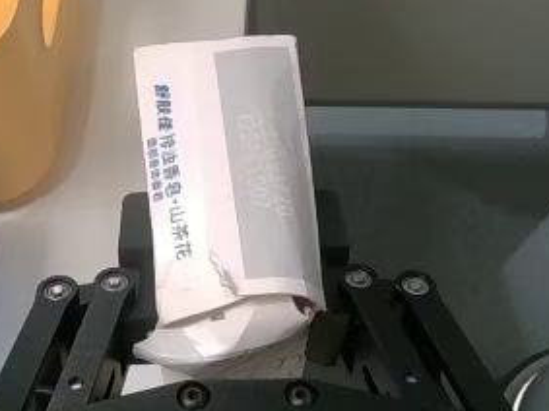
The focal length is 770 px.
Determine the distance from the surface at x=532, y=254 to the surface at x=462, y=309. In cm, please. 15.8 cm
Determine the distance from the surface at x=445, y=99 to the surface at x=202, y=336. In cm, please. 121.2 cm
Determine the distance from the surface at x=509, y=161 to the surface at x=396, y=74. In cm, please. 27.8 cm
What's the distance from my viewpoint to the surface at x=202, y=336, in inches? 6.0 in
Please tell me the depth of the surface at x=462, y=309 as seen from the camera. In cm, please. 121.0 cm
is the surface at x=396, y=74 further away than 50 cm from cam yep
